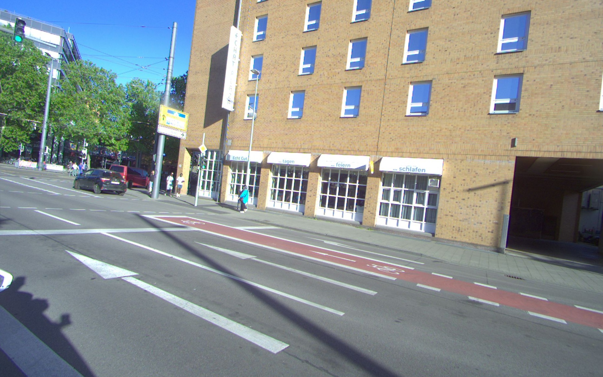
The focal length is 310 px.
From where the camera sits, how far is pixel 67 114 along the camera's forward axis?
5141cm

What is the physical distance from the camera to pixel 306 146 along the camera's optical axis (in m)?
19.8

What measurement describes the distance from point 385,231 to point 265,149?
9.76 meters

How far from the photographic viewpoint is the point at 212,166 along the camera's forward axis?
959 inches

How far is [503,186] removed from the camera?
14.2 m

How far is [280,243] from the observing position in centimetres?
989

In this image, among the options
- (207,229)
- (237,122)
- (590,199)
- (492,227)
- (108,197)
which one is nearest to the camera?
(207,229)

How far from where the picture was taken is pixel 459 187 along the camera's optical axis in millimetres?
15137

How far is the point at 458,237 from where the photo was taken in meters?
15.0

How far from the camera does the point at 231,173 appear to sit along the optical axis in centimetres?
2329

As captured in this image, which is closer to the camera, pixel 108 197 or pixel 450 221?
pixel 450 221

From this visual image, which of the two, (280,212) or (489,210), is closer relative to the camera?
(489,210)

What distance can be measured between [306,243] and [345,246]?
1.55 metres

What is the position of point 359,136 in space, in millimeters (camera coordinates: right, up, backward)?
(3263, 3369, -17958)

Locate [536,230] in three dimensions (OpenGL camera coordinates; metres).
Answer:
(18.37, -2.52, -24.41)

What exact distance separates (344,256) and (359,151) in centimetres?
996

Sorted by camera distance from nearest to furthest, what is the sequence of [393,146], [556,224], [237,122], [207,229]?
[207,229], [393,146], [237,122], [556,224]

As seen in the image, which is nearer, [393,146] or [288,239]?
[288,239]

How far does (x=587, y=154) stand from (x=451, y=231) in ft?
19.9

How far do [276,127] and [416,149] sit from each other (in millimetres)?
9388

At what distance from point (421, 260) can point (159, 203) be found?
51.1 feet

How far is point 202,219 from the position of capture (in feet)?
44.9

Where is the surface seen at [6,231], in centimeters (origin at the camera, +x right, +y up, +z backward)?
(-726, -82, -759)
